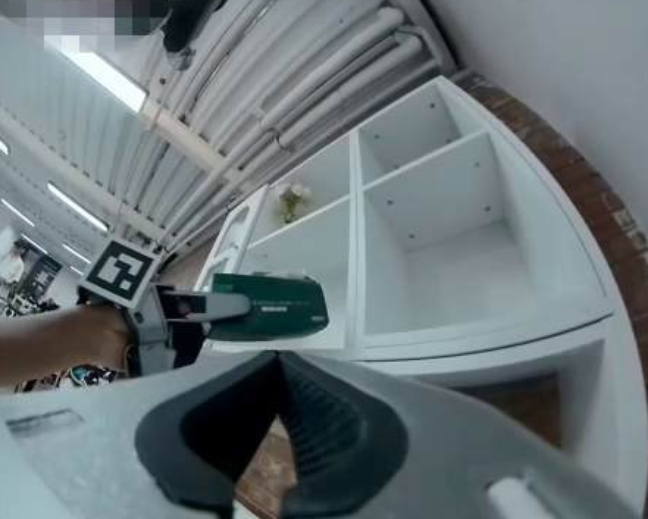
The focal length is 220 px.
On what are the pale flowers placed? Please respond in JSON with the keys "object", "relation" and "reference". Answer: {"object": "pale flowers", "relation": "on", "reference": "white shelf"}
What's the depth to point 191,206? Report lengths in centimeters. Number only. Answer: 191.4
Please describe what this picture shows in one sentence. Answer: A hand at the left holds a gripping device that grasps a dark green package in front of a white shelving unit, with black gripper jaws in the foreground and white pipes along the ceiling.
how about point 466,324, is it farther than 9.3 cm from the camera
(yes/no) Answer: yes
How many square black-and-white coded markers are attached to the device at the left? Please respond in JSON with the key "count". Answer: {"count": 1}
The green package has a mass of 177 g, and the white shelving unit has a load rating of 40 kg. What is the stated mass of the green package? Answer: The stated mass of the green package is 177 g.
If I'm looking through this camera, how far away is the pack at 265,308? Report lengths in centimeters. Number only. Answer: 25.9
